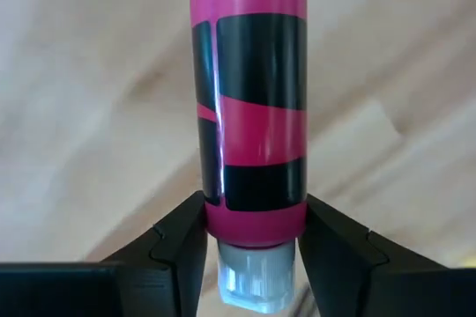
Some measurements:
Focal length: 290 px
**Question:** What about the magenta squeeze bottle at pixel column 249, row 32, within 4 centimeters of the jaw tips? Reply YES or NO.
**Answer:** NO

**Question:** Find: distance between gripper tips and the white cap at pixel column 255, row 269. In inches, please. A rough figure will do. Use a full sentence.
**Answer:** From the fingertips, the distance to the white cap at pixel column 255, row 269 comes to 1 inch.

